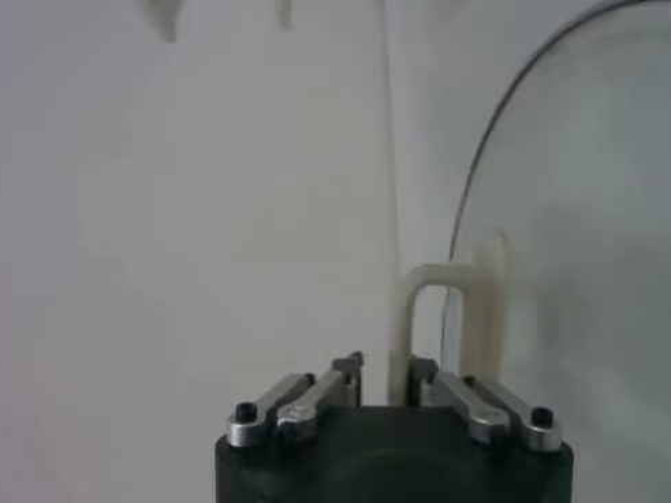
How big is the depth gap between the surface at (137, 120) and the surface at (566, 55)? Tell me briefly. Around 30.9 centimeters deeper.
Which is farther from the spot the photo was taken from, the surface at (637, 413) or the surface at (239, 52)? Answer in a sentence. That would be the surface at (239, 52).
How far is the surface at (637, 413) to the surface at (70, 209)? Answer in a sentence. The distance is about 55.5 centimeters.
